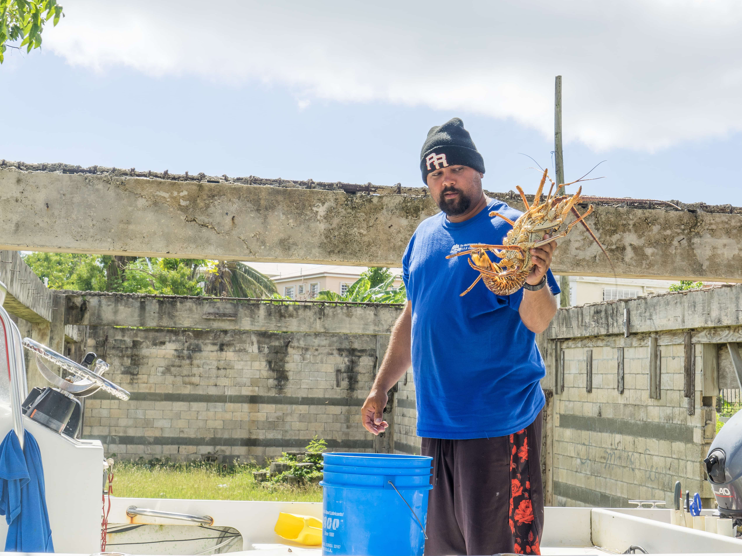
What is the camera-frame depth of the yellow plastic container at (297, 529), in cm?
358.4
